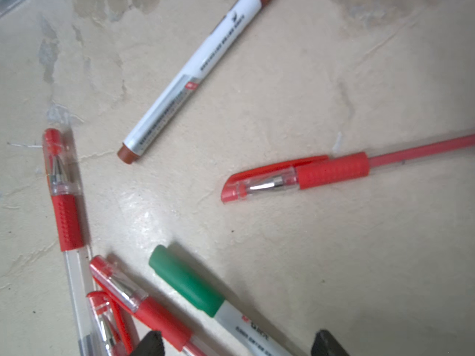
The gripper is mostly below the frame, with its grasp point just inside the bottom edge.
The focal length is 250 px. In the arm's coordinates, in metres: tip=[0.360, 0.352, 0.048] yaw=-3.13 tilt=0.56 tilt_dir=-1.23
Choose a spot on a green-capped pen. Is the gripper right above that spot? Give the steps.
Green-capped pen: at (255, 343)
Where the gripper would land: (250, 323)
Error right in the picture ≈ 0.003 m
Error up in the picture ≈ -0.009 m
Picture right, in the arm's axes = (cos(yaw), sin(yaw)) = (cos(-3.13), sin(-3.13)) = (-1.000, -0.012)
Picture up, in the arm's axes = (-sin(yaw), cos(yaw)) = (0.012, -1.000)
Move = error right × picture right + error up × picture up = 0.003 × (-1.000, -0.012) + (-0.009) × (0.012, -1.000) = (-0.003, 0.009) m
Target = tip + move = (0.360, 0.352) + (-0.003, 0.009) = (0.357, 0.361) m
Length of the move = √((-0.003)² + 0.009²) = 0.009 m
Lined up (within 0.02 m)? 0.009 < 0.02, so yes
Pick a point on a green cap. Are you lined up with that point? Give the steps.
Green cap: at (185, 286)
Where the gripper would land: (250, 323)
Error right in the picture ≈ -0.031 m
Error up in the picture ≈ 0.016 m
Picture right, in the arm's axes = (cos(yaw), sin(yaw)) = (cos(-3.13), sin(-3.13)) = (-1.000, -0.012)
Picture up, in the arm's axes = (-sin(yaw), cos(yaw)) = (0.012, -1.000)
Move = error right × picture right + error up × picture up = -0.031 × (-1.000, -0.012) + 0.016 × (0.012, -1.000) = (0.031, -0.016) m
Target = tip + move = (0.360, 0.352) + (0.031, -0.016) = (0.391, 0.336) m
Length of the move = √(0.031² + (-0.016)²) = 0.035 m
Lined up (within 0.02 m)? 0.035 ≥ 0.02, so no
